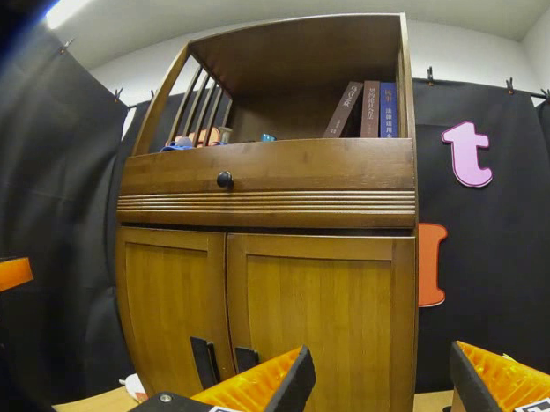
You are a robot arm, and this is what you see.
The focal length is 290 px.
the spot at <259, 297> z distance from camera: 0.399 m
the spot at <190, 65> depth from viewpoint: 1.565 m
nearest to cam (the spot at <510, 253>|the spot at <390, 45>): the spot at <390, 45>
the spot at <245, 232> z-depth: 0.422 m
